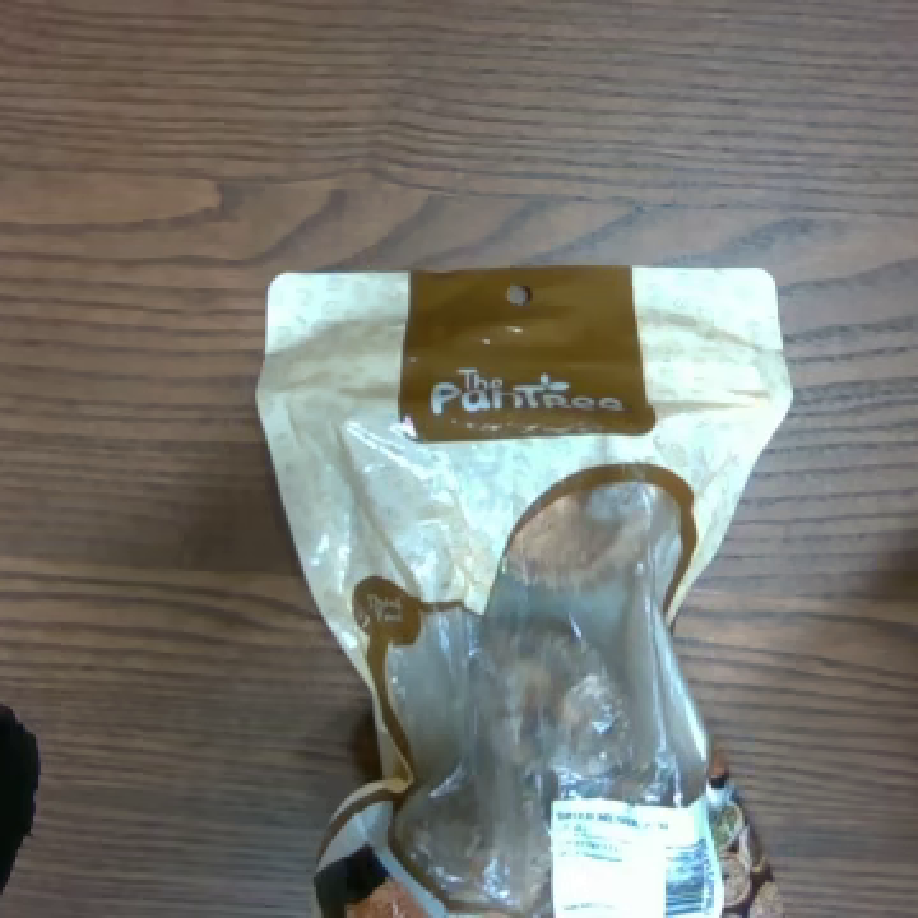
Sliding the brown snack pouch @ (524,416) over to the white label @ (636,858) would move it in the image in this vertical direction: down.
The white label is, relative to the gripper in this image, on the right.
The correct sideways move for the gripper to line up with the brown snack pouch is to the right.
